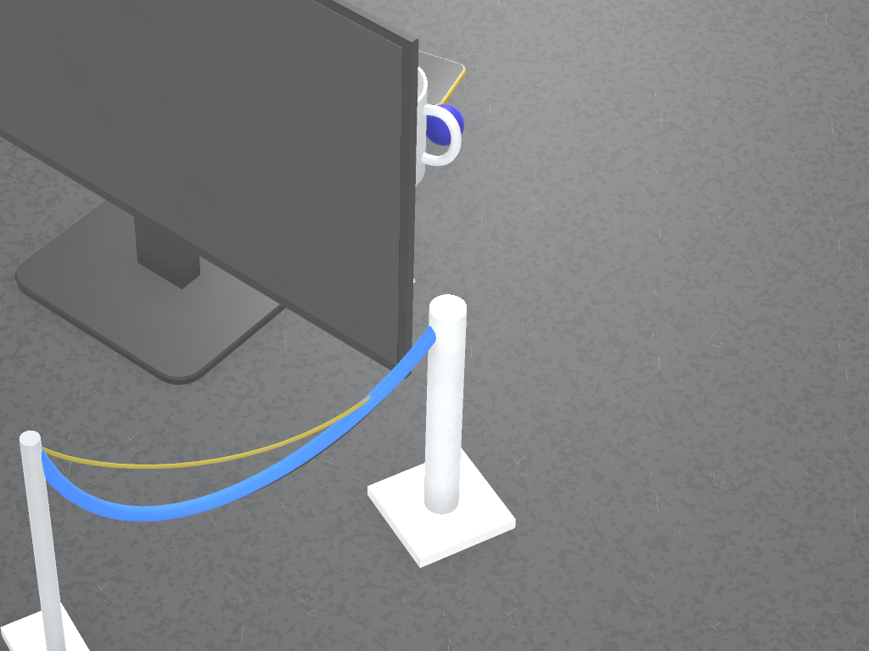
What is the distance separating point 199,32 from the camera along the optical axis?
87.15 inches

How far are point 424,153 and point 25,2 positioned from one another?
427 mm

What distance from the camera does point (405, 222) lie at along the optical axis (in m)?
2.18

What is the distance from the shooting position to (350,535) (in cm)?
228.7

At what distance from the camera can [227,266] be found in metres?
2.39

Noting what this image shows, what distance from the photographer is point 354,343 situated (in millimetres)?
2324

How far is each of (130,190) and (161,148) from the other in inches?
3.35

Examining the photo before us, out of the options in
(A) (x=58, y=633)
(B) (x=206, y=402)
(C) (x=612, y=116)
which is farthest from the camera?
(C) (x=612, y=116)

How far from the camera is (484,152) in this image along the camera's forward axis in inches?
103.55

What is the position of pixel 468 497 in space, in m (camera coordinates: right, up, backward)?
(0.028, -0.145, -2.300)

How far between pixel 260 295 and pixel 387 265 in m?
0.27

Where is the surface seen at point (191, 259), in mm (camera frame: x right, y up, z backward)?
(-220, 59, -2464)

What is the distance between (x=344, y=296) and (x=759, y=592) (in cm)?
42.5

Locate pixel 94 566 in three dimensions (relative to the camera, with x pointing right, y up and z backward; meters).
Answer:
(-0.281, -0.200, -2.257)

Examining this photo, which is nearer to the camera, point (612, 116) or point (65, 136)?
point (65, 136)

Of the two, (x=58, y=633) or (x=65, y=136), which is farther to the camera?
(x=65, y=136)

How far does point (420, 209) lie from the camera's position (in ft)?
8.43

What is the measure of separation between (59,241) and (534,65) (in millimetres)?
524

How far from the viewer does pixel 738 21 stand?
2.78 meters

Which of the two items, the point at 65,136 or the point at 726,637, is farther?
the point at 65,136

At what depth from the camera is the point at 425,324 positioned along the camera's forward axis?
8.084 feet

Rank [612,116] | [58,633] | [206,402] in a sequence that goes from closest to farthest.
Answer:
[58,633], [206,402], [612,116]

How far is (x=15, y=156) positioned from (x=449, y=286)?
0.45 meters
